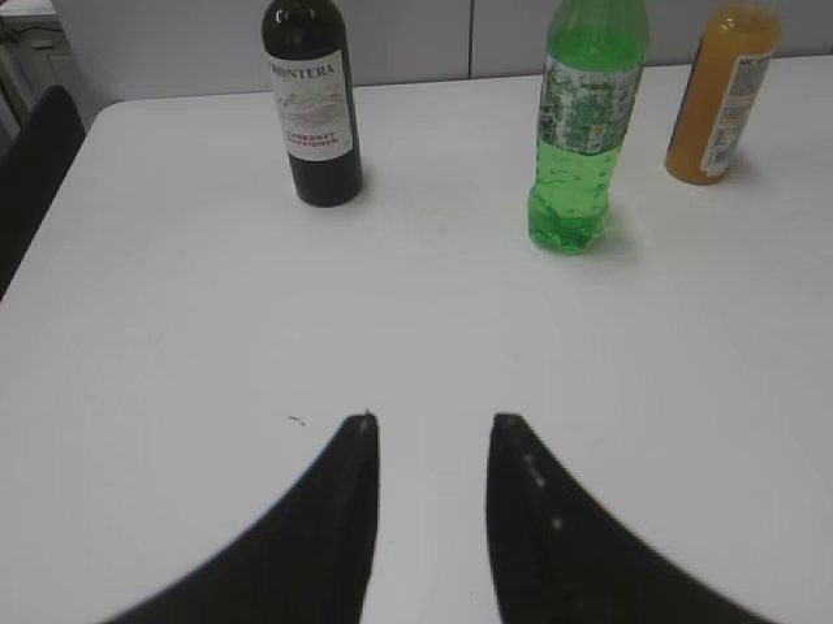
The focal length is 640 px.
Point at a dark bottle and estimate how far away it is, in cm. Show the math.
Position in the image: (311, 103)
Edge pixels: (276, 107), (353, 97)
Span in the image = √((353 - 276)² + (107 - 97)²) = 78 px
Actual span ≈ 6.0 cm
Depth = focal length × actual span / span in the image = 640 × 6.0 / 78 = 49.2 cm
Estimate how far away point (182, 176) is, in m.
0.588
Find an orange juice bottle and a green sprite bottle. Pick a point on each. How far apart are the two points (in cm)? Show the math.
Orange juice bottle: pixel (719, 90), depth ≈ 50.2 cm
Green sprite bottle: pixel (587, 124), depth ≈ 41.6 cm
Gap across the image ≈ 13.3 cm
Depth gap = 50.2 - 41.6 = 8.6 cm
Straight-line distance = √(gap across the image² + depth gap²) = √(13.3² + 8.6²) = 15.8 cm
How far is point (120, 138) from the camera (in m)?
0.631
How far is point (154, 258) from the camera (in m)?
0.512
